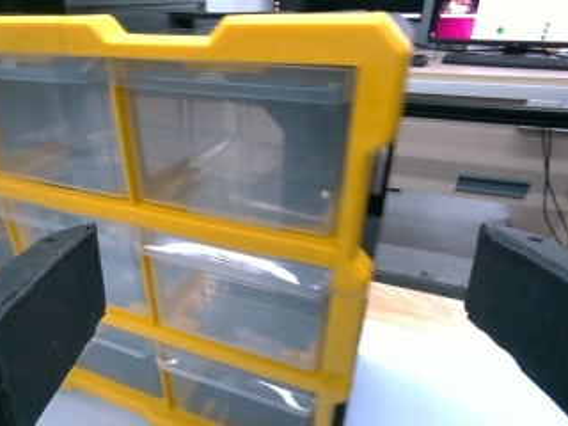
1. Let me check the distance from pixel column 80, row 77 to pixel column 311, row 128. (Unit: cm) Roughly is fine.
That's roughly 12 centimeters.
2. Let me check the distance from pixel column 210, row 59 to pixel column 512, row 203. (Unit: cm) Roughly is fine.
That's roughly 147 centimeters.
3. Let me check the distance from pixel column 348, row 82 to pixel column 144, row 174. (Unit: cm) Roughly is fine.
That's roughly 12 centimeters.
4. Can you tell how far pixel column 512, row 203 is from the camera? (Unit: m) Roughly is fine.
That's 1.39 meters.
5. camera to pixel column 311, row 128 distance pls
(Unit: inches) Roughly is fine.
About 7 inches.
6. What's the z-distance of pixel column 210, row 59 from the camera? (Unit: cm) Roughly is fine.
Approximately 16 centimeters.
